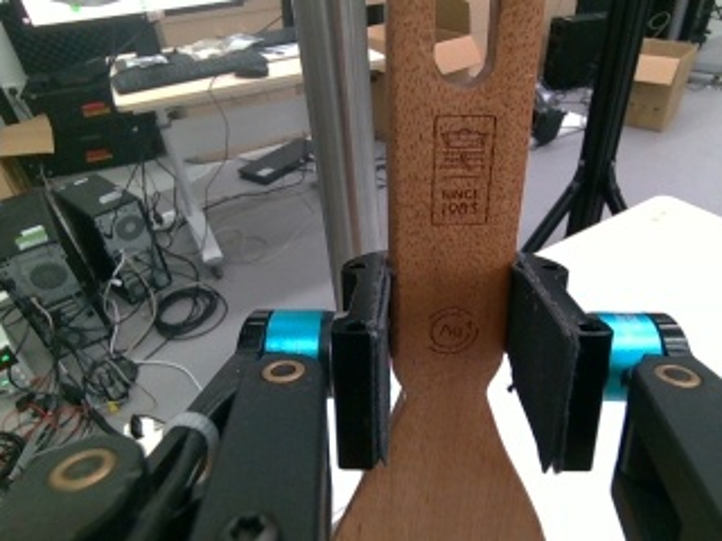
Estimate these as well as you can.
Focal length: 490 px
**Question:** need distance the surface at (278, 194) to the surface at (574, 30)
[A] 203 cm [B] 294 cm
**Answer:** A

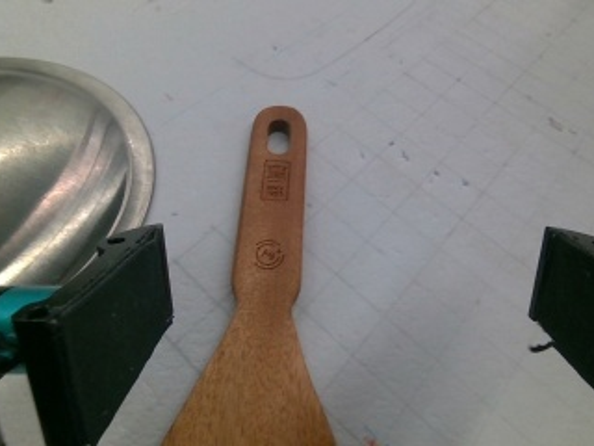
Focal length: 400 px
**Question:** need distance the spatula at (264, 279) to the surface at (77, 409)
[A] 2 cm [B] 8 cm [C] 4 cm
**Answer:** B

